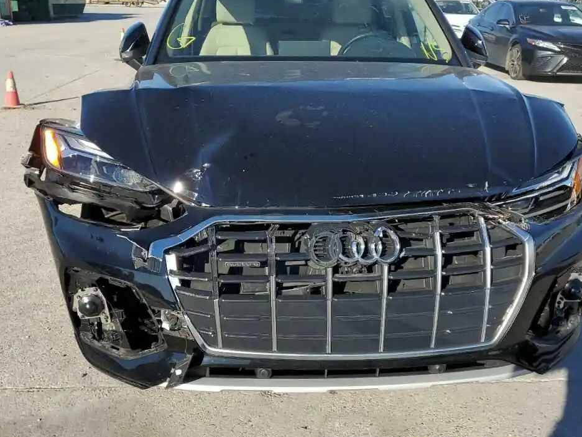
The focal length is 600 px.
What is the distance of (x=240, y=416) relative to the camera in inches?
99.0

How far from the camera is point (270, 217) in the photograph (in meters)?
1.78

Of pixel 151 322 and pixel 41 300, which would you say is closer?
pixel 151 322

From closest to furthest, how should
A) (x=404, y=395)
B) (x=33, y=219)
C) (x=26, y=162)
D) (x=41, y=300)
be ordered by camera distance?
(x=26, y=162), (x=404, y=395), (x=41, y=300), (x=33, y=219)

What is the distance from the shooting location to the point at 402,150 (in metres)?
1.98

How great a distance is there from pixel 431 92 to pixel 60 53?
53.0ft

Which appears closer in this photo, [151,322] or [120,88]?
[151,322]

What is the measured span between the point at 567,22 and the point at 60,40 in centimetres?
1601

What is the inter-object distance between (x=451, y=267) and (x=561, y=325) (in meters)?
0.58

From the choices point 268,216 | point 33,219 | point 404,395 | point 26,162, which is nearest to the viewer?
point 268,216

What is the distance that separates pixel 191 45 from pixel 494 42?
11.3m

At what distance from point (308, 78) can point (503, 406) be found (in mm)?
1619

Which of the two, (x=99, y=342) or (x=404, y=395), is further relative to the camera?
(x=404, y=395)

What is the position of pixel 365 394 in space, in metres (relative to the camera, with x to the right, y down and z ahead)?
(0.32, 0.76, 2.64)

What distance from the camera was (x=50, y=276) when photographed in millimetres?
3607

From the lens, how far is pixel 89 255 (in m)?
1.94

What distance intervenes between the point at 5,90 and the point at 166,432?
872 centimetres

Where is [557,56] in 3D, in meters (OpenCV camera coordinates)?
(4.99, -3.03, 11.08)

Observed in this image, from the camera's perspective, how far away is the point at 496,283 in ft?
6.18

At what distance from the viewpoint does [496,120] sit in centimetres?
220

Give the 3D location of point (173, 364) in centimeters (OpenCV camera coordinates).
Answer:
(-37, 45, 191)

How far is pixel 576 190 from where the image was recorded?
2.12 metres

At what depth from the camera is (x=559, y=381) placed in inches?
107
